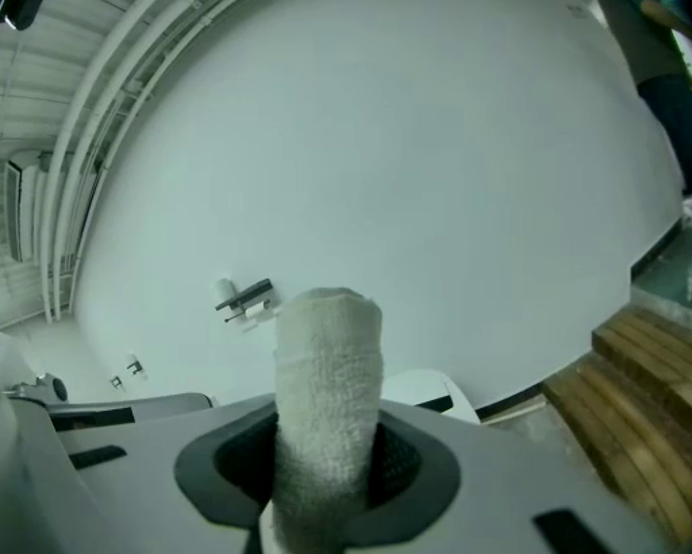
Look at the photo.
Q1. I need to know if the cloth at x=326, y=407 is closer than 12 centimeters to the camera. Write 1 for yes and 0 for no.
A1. 1

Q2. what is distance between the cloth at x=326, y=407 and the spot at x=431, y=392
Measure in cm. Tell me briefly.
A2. About 62.5 centimeters, straight-line.

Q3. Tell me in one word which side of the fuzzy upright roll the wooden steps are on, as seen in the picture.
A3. Right

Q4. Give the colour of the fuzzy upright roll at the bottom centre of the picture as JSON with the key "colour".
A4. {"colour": "white"}

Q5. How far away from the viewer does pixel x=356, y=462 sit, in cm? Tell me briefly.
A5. Roughly 6.2 centimeters from the viewpoint.

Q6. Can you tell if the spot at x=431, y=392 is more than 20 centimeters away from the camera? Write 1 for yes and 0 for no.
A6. 1

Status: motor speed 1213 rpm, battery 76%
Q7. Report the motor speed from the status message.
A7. 1213 rpm

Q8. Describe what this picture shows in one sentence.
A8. A wide-angle view of a room with a large pale wall, pipes along the ceiling, wooden steps at the right, and a fuzzy white roll standing up in the foreground.

